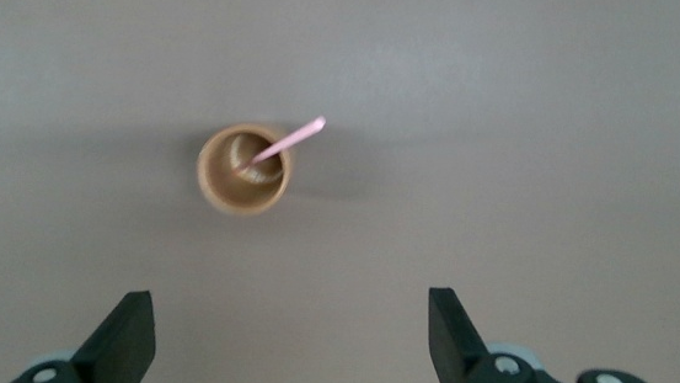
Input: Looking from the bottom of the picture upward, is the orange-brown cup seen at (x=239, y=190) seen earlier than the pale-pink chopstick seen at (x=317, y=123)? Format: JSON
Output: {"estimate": "yes"}
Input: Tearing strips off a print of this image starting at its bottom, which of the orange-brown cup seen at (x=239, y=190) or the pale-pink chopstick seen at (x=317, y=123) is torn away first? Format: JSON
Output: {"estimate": "the orange-brown cup"}
